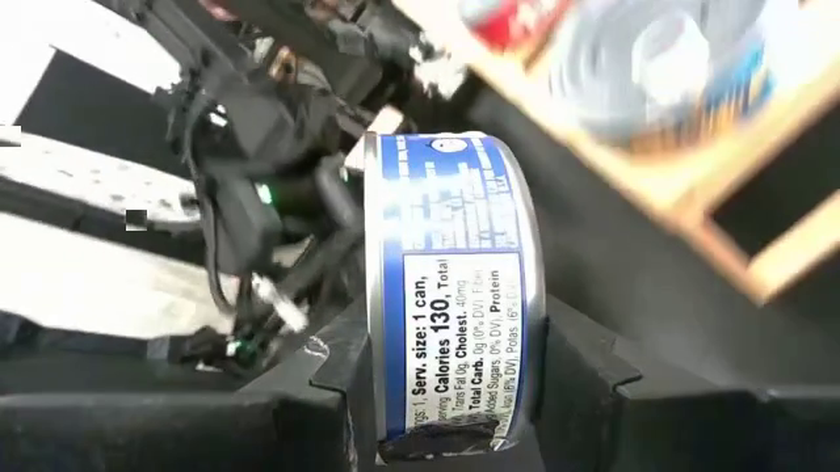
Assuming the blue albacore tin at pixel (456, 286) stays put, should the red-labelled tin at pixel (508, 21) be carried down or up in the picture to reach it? Down.
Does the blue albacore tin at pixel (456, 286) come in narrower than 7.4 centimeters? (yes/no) Yes.
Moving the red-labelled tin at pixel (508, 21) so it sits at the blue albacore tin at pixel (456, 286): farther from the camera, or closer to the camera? Closer.
